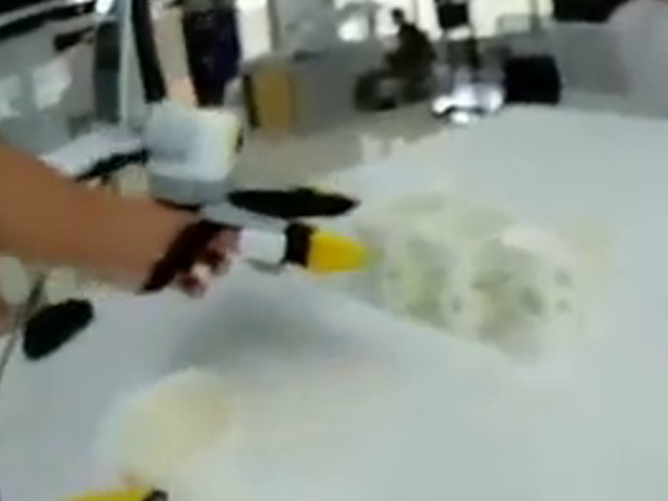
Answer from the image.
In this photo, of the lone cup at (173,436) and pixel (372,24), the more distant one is pixel (372,24).
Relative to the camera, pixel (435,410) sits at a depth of 33 cm.
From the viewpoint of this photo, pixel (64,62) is 548 cm away.
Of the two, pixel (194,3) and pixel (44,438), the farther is pixel (194,3).
